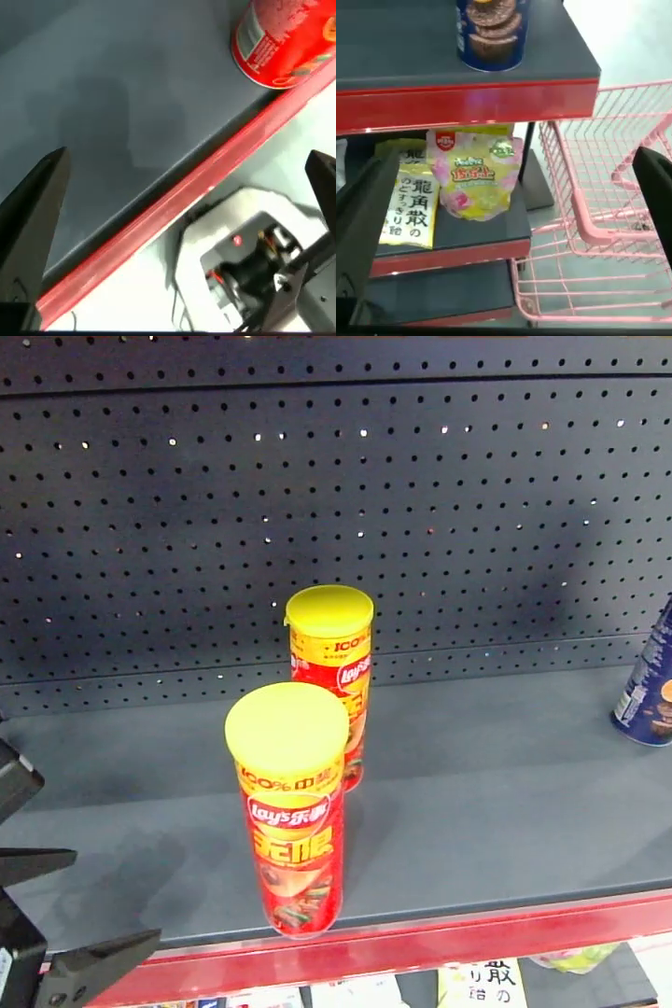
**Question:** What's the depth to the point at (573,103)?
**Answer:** In camera coordinates, the point at (573,103) has a depth of 31.2 cm.

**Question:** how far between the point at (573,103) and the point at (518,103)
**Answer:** The distance from the point at (573,103) to the point at (518,103) is 5.7 cm.

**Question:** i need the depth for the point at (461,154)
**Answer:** Seen from the camera, the point at (461,154) lies at a depth of 54.9 cm.

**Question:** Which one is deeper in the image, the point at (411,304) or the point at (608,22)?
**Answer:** Depth comparison of the point at (608,22) and the point at (411,304): the farther is the point at (608,22).

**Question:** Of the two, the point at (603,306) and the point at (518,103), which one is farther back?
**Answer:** Of the point at (603,306) and the point at (518,103), the one farther from the camera is the point at (603,306).

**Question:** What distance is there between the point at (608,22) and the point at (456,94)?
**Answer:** The segment joining the point at (608,22) and the point at (456,94) has a length of 224.4 cm.

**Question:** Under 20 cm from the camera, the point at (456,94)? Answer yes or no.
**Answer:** No.

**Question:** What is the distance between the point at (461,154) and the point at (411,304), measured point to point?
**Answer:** The straight-line distance between the point at (461,154) and the point at (411,304) is 59.2 cm.

